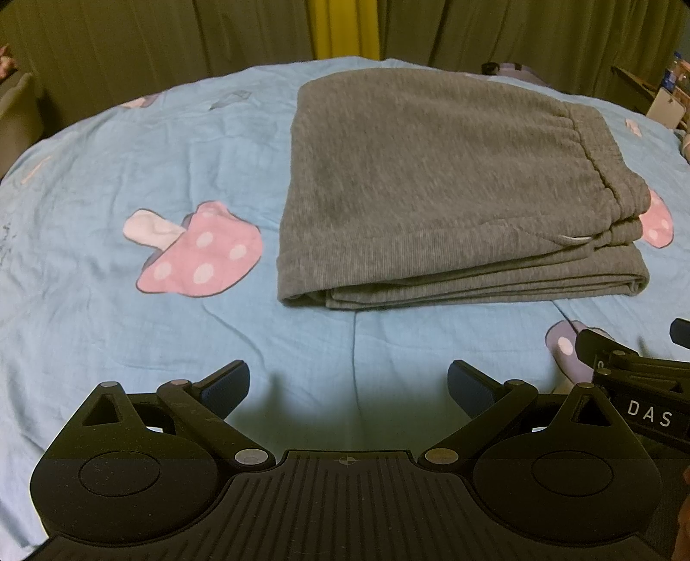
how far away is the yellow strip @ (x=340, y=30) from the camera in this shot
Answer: ~82.4 cm.
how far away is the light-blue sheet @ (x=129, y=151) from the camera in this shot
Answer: ~33.4 cm.
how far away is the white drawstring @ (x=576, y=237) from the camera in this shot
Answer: ~18.6 cm.
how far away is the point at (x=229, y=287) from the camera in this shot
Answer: ~22.8 cm.
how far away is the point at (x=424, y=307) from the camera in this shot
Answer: ~22.0 cm.
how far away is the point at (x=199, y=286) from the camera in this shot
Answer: ~22.7 cm.
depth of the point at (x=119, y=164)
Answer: ~32.0 cm.
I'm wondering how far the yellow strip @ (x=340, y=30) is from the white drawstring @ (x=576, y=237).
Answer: ~105.0 cm.
